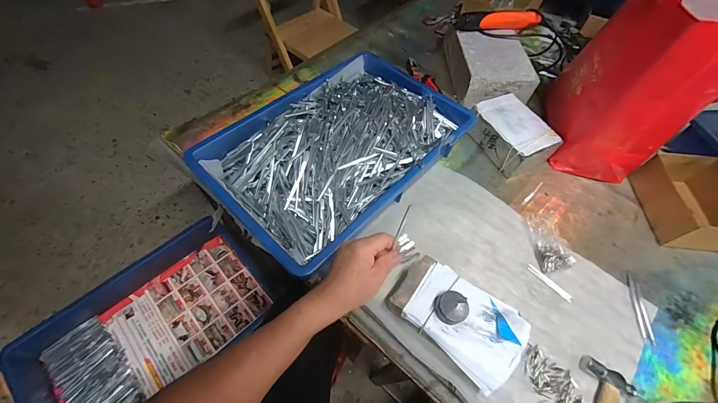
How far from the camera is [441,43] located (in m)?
0.770

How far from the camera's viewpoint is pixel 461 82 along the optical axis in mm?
643

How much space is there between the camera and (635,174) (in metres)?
0.555

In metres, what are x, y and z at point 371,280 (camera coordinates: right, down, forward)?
(0.014, 0.088, 0.339)

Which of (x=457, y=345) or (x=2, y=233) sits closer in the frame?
(x=457, y=345)

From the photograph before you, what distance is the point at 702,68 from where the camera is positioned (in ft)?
1.235

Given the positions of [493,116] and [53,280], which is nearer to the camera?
[493,116]

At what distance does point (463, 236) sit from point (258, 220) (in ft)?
1.070

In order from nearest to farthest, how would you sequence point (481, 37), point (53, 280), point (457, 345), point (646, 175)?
point (457, 345)
point (646, 175)
point (481, 37)
point (53, 280)

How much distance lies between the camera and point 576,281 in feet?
1.548

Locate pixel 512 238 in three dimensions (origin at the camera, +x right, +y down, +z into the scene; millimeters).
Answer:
(253, 61, 503)

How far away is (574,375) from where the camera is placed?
40.1 cm

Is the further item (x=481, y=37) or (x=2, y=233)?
(x=2, y=233)

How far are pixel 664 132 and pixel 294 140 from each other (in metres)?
0.572

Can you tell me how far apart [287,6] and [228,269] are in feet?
4.788

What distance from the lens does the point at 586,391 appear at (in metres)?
0.390

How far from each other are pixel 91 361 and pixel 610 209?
3.286 feet

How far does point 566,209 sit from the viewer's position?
530 millimetres

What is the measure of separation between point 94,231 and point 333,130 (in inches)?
37.39

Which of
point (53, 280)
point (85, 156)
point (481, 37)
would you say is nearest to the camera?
point (481, 37)

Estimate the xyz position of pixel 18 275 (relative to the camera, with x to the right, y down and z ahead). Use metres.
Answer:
(-0.969, 0.212, 0.866)

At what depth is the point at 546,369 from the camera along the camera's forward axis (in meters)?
0.403

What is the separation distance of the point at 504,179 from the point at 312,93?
39.5 centimetres
